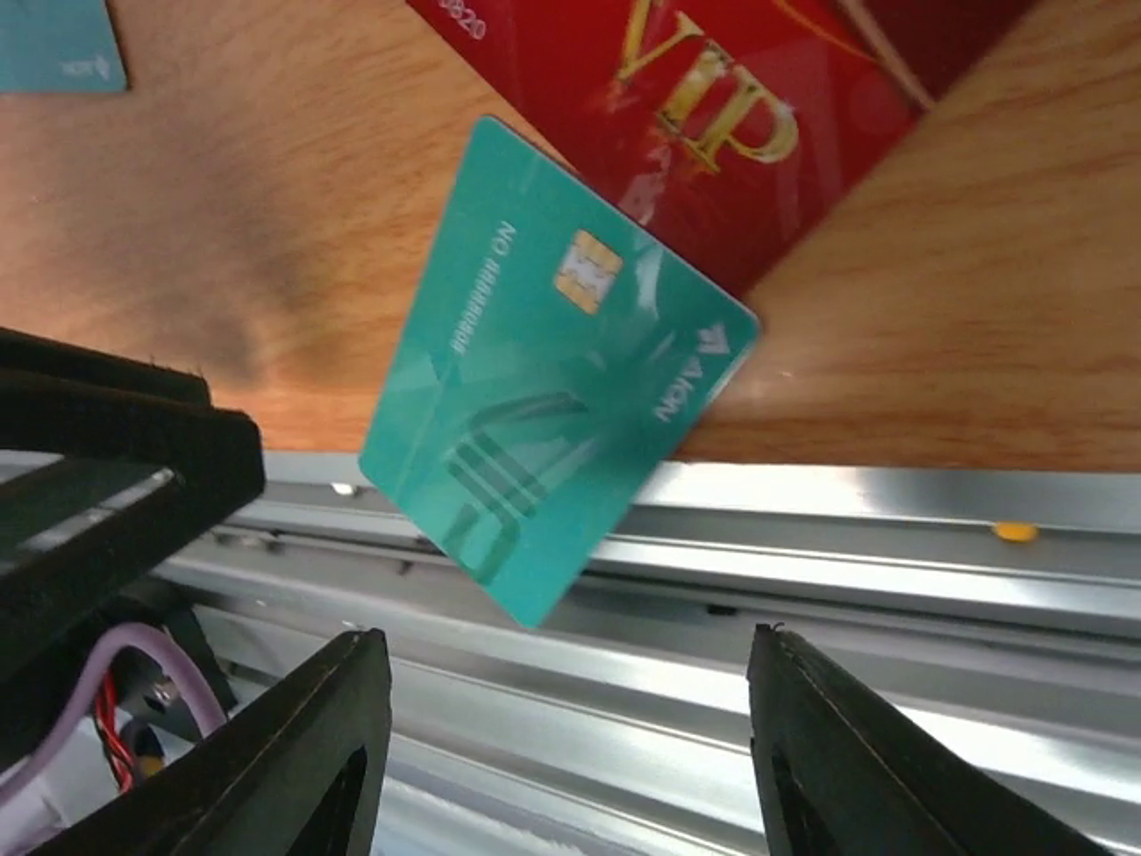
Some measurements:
Question: Can you estimate how wide the teal VIP card at 564,352 actually is in centimetres? Tell me briefly.
Answer: Something like 5.3 centimeters.

Question: Could you estimate how far the red VIP card at 722,120 is from the camera in centimetres? Tell me briefly.
Answer: Roughly 8.8 centimeters.

